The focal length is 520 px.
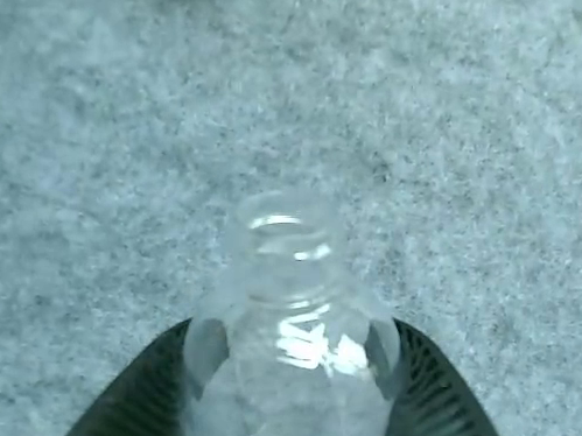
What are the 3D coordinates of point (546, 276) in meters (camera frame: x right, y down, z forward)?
(0.083, 0.019, 0.167)

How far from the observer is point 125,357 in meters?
0.14

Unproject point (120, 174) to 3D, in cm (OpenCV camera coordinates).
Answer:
(-4.5, -1.2, 14.2)

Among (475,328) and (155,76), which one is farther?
(475,328)

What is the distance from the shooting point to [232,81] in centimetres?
14.6

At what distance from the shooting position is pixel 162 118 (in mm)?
143

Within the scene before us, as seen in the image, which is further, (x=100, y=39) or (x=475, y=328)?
(x=475, y=328)

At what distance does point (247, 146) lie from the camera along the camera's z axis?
148mm

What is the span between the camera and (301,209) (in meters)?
0.15

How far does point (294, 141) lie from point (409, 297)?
0.193ft

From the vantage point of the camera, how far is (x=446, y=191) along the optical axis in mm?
159

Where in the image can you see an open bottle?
(279, 241)

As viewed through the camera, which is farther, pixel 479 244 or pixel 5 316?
pixel 479 244

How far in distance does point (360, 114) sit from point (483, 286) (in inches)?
2.61

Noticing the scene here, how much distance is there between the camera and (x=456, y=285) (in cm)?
16.1

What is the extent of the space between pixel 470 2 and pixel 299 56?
56 mm

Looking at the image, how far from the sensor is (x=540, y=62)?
0.16m

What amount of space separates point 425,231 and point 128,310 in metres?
0.09
